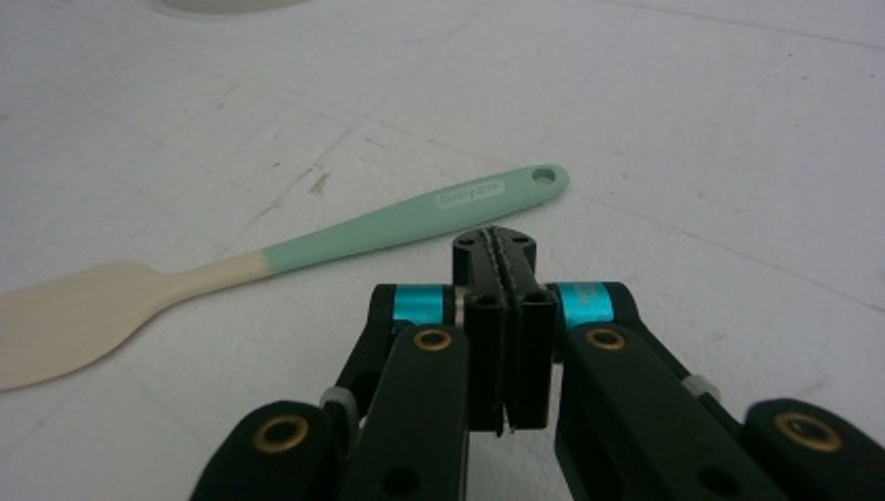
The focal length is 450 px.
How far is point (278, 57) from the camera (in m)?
0.234
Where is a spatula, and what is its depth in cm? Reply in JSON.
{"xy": [69, 318], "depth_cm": 14.7}
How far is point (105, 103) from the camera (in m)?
0.228
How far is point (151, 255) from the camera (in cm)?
16.1
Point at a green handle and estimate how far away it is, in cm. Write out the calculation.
Pixel: (468, 203)
Opposite edges: (267, 261), (567, 176)
Span in the image = √((567 - 267)² + (261 - 176)²) = 312 px
True span ≈ 10.5 cm
Depth = focal length · true span / span in the image = 450 · 10.5 / 312 = 15.1 cm
